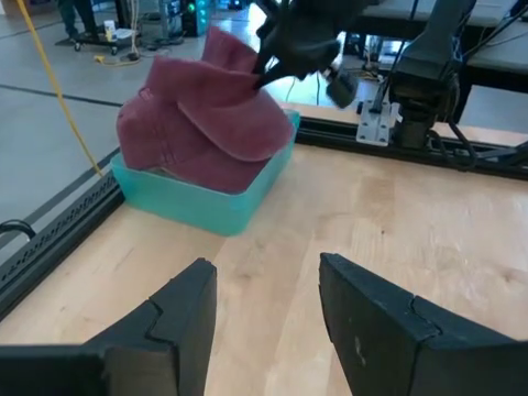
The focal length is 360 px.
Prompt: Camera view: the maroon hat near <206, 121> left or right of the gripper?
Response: left

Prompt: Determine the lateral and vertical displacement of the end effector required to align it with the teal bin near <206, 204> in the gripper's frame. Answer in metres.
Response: left 0.041, then down 0.087

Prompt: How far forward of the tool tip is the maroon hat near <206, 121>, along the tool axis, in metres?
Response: 0.332

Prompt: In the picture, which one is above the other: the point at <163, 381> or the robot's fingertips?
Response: the robot's fingertips

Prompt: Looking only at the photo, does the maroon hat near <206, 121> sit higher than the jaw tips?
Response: yes

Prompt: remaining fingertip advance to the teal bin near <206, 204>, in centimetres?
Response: 28.9

